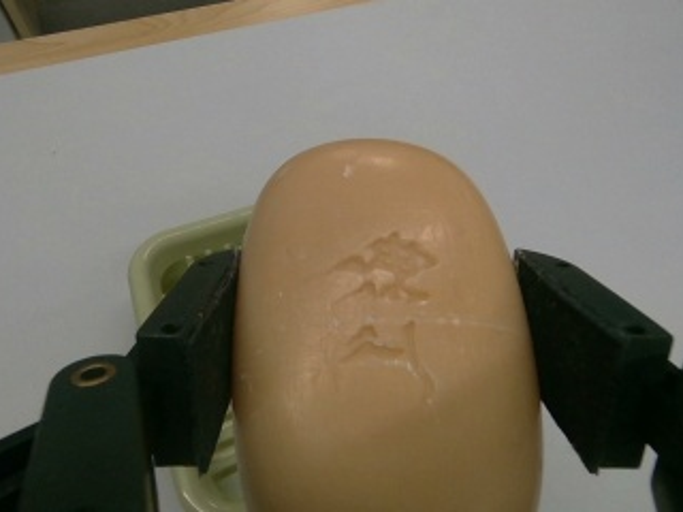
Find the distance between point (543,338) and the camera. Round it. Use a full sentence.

From where the picture was taken, point (543,338) is about 3 inches away.

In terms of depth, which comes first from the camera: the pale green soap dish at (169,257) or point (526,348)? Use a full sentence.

Out of the pale green soap dish at (169,257) and point (526,348), closest to the camera is point (526,348).

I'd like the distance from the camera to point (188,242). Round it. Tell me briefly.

The z-distance from the camera to point (188,242) is 8 inches.

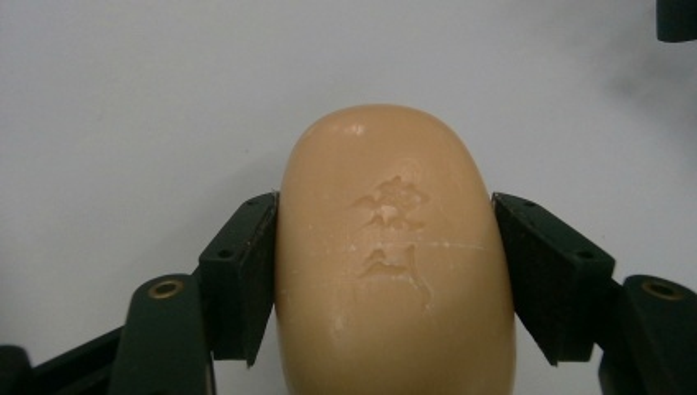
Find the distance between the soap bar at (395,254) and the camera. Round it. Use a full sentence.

From where the picture was taken, the soap bar at (395,254) is about 3 inches away.

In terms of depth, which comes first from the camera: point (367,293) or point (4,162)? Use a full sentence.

Out of point (367,293) and point (4,162), closest to the camera is point (367,293).

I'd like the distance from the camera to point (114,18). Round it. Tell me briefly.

The z-distance from the camera to point (114,18) is 9 inches.

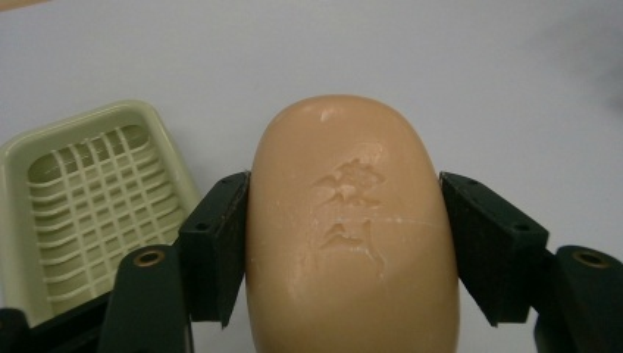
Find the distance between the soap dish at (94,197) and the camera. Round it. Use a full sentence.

From where the picture was taken, the soap dish at (94,197) is about 7 inches away.

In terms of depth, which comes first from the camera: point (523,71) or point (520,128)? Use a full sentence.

Out of point (523,71) and point (520,128), closest to the camera is point (520,128).

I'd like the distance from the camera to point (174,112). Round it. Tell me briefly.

The z-distance from the camera to point (174,112) is 9 inches.

